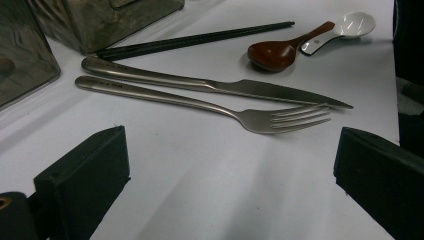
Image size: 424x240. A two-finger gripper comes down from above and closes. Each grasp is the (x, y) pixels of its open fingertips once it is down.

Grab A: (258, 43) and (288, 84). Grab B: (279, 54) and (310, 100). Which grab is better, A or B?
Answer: A

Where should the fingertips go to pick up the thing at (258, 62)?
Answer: [[239, 40], [305, 85]]

